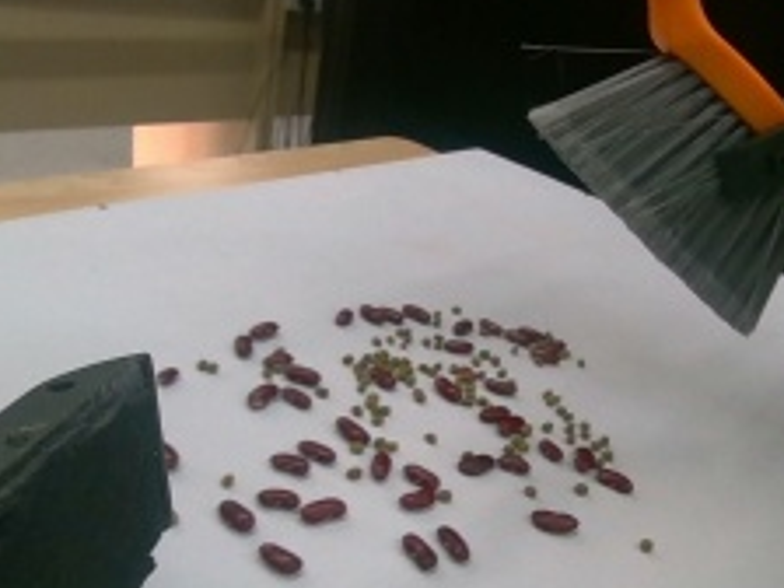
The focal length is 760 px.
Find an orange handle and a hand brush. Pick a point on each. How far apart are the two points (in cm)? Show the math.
Orange handle: at (687, 40), depth ≈ 29.0 cm
Hand brush: at (642, 131), depth ≈ 30.4 cm
Gap in the image plane ≈ 3.4 cm
Depth gap = 30.4 − 29.0 = 1.4 cm
Straight-line distance = √(gap in the image plane² + depth gap²) = √(3.4² + 1.4²) = 3.7 cm
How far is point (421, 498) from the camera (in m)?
0.287
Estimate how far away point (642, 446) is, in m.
0.355
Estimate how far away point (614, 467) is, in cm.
33.6
